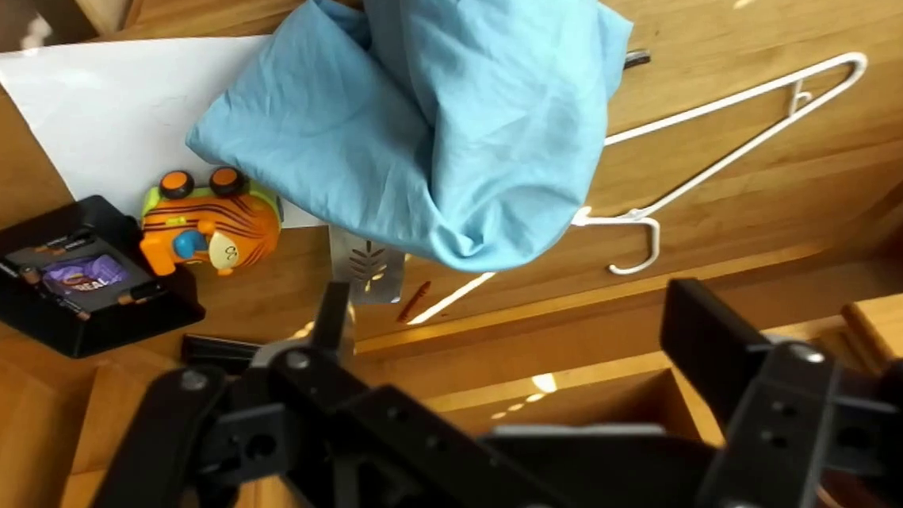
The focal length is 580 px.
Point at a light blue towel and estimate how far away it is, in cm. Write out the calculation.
Location: (411, 113)
Edge pixels: (285, 21), (605, 131)
Span in pixels = sqrt((605 - 285)^2 + (131 - 21)^2) = 338 px
True span ≈ 22.0 cm
Depth = focal length * true span / span in pixels = 580 * 22.0 / 338 = 37.8 cm
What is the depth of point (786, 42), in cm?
47.9
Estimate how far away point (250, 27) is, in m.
0.428
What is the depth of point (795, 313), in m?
0.710
